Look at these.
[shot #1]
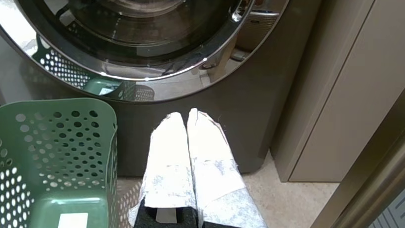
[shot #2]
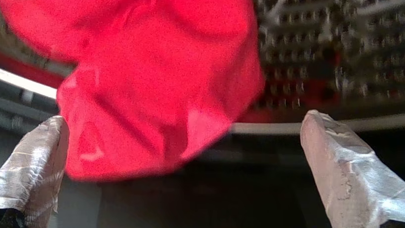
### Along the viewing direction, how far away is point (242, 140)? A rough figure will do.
Roughly 0.18 meters.

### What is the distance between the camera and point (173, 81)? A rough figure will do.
I'd estimate 0.16 meters.

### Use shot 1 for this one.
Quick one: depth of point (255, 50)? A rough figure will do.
About 0.62 meters from the camera.

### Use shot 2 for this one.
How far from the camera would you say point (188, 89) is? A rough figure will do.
About 0.16 meters from the camera.

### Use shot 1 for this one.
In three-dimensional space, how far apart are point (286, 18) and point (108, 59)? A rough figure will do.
approx 0.33 meters

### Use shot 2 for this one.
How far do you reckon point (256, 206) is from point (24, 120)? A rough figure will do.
About 0.14 meters apart.

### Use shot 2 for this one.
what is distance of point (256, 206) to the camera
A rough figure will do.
Maybe 0.16 meters.

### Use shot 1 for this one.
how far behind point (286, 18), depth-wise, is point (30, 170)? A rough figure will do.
It's 0.11 meters deeper.

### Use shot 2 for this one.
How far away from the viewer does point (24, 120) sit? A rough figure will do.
0.19 meters, roughly.

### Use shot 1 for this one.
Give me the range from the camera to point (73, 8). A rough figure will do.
Close to 0.55 meters.

